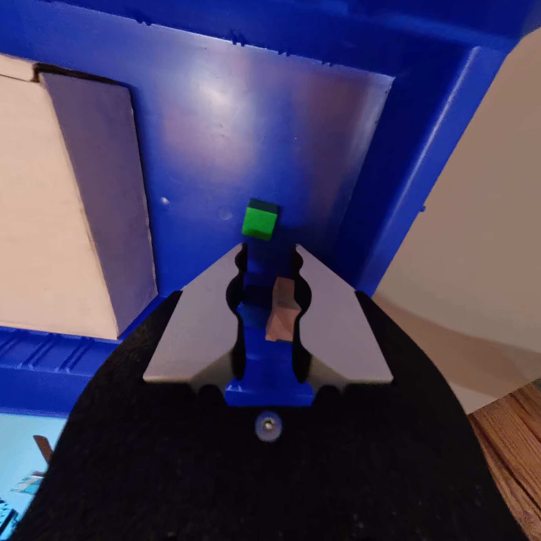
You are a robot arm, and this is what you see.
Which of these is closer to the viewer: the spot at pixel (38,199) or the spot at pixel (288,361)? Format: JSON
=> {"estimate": "spot at pixel (38,199)"}
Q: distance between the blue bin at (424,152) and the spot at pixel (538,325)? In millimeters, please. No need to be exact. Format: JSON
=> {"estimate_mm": 262}
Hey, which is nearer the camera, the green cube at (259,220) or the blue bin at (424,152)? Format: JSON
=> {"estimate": "blue bin"}
